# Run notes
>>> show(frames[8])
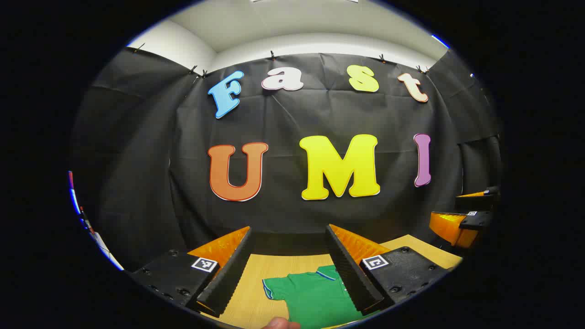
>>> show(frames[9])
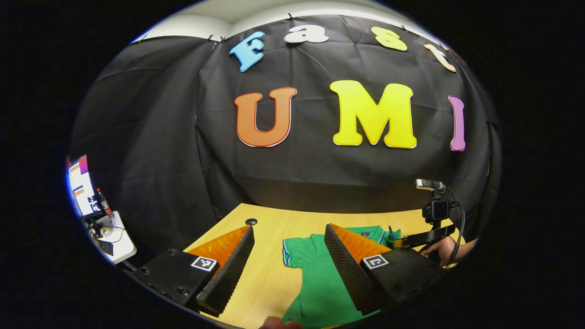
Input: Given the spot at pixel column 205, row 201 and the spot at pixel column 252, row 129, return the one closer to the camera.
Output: spot at pixel column 252, row 129
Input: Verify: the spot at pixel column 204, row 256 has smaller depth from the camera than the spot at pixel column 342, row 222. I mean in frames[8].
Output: yep
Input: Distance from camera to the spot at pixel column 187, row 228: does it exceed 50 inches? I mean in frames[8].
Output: nope
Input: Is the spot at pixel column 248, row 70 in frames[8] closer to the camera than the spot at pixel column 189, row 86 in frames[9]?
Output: nope
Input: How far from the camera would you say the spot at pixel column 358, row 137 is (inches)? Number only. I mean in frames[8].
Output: 23.4
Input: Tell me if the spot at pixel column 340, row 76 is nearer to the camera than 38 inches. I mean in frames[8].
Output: yep
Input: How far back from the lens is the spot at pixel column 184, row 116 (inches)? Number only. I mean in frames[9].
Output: 22.8
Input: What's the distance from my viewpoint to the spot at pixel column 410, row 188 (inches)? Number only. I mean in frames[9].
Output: 18.8
